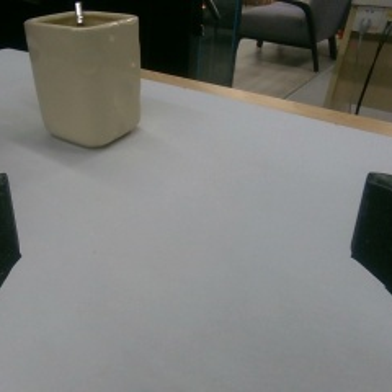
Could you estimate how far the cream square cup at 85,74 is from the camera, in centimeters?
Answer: 28.7 cm.
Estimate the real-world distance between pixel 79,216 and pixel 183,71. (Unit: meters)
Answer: 1.577 m.
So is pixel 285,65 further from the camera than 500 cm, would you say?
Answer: No.
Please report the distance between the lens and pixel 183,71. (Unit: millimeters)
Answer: 1703 mm.
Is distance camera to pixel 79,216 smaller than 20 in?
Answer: Yes.
